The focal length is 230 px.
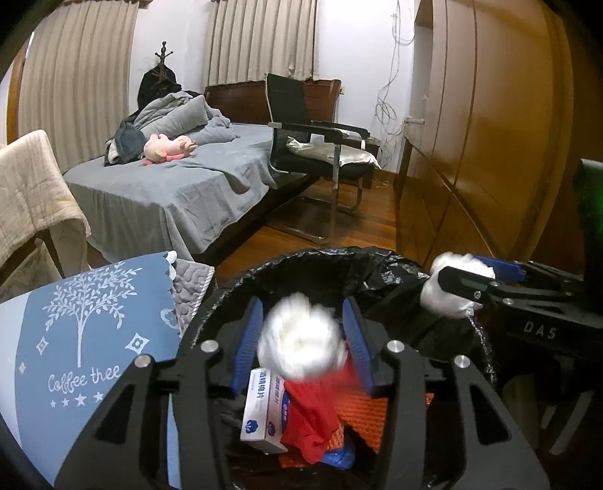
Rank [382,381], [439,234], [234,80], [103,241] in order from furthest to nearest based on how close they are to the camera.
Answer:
[234,80], [103,241], [439,234], [382,381]

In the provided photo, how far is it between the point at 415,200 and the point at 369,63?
6.087 ft

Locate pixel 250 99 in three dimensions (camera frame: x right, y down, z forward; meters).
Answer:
(-0.620, -1.750, 2.294)

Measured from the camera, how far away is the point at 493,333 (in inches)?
9.77

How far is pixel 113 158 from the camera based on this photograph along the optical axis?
107.4 cm

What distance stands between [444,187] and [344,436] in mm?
695

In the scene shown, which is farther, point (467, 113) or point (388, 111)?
point (388, 111)

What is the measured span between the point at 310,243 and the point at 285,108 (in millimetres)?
805

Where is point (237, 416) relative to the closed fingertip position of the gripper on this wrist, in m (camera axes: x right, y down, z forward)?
(-0.071, 0.150, 0.066)

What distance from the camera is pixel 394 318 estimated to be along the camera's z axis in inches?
11.52

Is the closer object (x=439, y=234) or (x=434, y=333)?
(x=434, y=333)

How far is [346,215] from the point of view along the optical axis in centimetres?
165.6

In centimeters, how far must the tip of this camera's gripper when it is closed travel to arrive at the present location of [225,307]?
15.1

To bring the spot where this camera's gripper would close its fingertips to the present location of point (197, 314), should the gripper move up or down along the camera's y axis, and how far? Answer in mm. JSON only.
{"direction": "down", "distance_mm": 39}

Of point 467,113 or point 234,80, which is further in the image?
point 234,80

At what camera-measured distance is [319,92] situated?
6.697 feet

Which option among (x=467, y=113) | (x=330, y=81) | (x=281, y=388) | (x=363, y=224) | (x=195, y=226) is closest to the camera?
(x=281, y=388)

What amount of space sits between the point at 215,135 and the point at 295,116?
0.569m

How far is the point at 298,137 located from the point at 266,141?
23.8 centimetres

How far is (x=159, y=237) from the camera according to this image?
2.288 feet

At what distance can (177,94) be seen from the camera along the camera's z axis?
1203 millimetres

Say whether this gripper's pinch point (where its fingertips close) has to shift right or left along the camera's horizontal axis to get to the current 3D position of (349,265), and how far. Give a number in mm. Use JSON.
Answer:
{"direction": "right", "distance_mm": 65}

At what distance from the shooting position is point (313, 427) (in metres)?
0.221

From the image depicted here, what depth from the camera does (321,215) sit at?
1578 millimetres

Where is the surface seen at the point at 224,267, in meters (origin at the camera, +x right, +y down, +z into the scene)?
(-0.379, 0.097, 1.070)

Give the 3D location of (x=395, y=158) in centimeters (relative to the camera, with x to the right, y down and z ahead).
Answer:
(98.5, -95.3, 220.3)

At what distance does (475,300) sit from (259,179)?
120.7 centimetres
